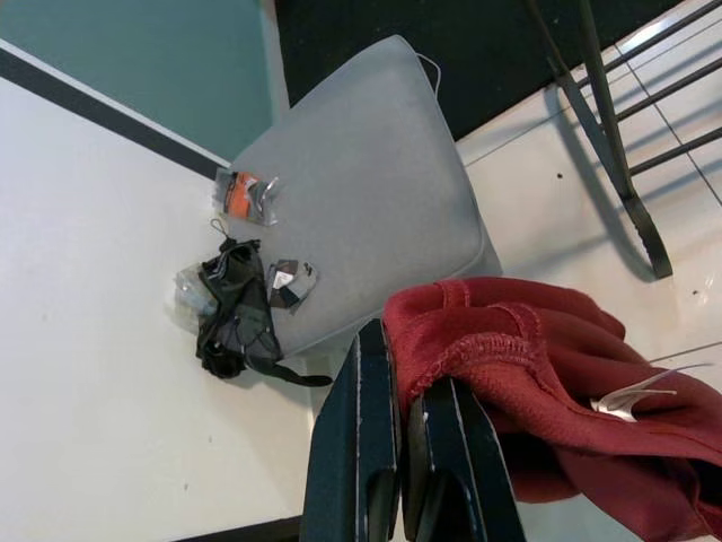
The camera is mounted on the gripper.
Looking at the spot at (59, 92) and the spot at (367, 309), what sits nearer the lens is the spot at (367, 309).
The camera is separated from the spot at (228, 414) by 96 centimetres.
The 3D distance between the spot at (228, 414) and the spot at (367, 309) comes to 41 centimetres.
